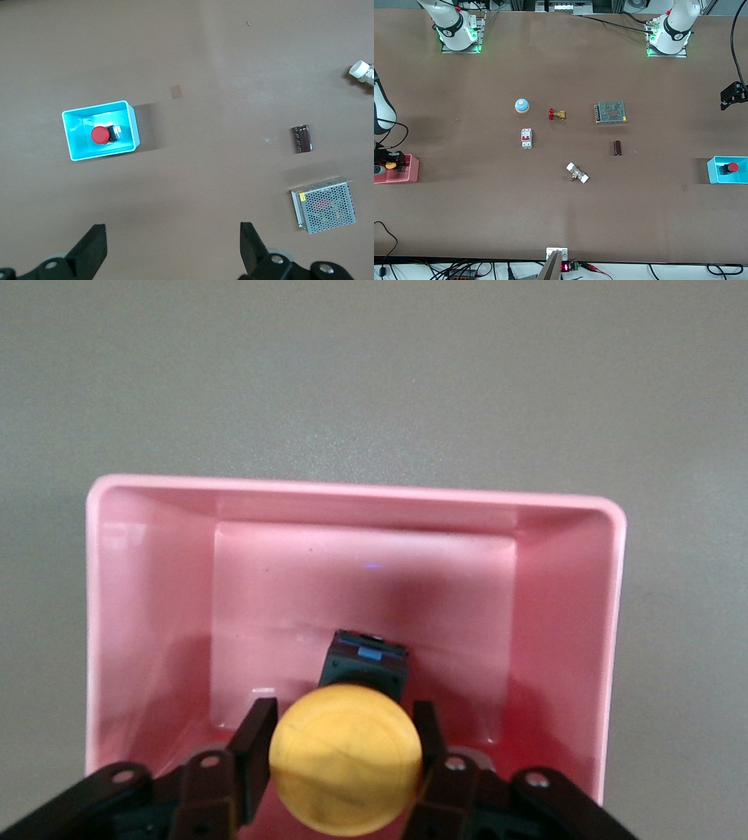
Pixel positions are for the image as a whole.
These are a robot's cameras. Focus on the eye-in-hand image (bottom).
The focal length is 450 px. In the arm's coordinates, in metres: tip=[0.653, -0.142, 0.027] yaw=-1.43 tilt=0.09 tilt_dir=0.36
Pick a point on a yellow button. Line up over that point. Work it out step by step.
Yellow button: pixel (346, 759)
Spot straight below the gripper: (346, 725)
Gap right in the picture ≈ 0.004 m
Gap up in the picture ≈ 0.012 m (measured in the arm's xy plane; from this camera angle, the point appears below the landing spot)
Picture right, in the arm's axes = (cos(yaw), sin(yaw)) = (cos(-1.43), sin(-1.43)) = (0.140, -0.990)
Picture up, in the arm's axes = (-sin(yaw), cos(yaw)) = (0.990, 0.140)
Move = gap right × picture right + gap up × picture up = 0.004 × (0.140, -0.990) + 0.012 × (0.990, 0.140) = (0.012, -0.002) m
Goal = tip + move = (0.653, -0.142) + (0.012, -0.002) = (0.665, -0.144) m
Distance to move = √(0.012² + (-0.002)²) = 0.012 m
Lined up to begin with (within 0.02 m)? 0.012 < 0.02, so yes
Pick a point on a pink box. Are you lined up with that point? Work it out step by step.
Pink box: pixel (152, 583)
Spot straight below the gripper: (346, 725)
Gap right in the picture ≈ -0.060 m
Gap up in the picture ≈ 0.054 m
Picture right, in the arm's axes = (cos(yaw), sin(yaw)) = (cos(-1.43), sin(-1.43)) = (0.140, -0.990)
Picture up, in the arm's axes = (-sin(yaw), cos(yaw)) = (0.990, 0.140)
Move = gap right × picture right + gap up × picture up = -0.060 × (0.140, -0.990) + 0.054 × (0.990, 0.140) = (0.045, 0.067) m
Goal = tip + move = (0.653, -0.142) + (0.045, 0.067) = (0.698, -0.075) m
Distance to move = √(0.045² + 0.067²) = 0.081 m
Lined up (within 0.02 m)? 0.081 ≥ 0.02, so no
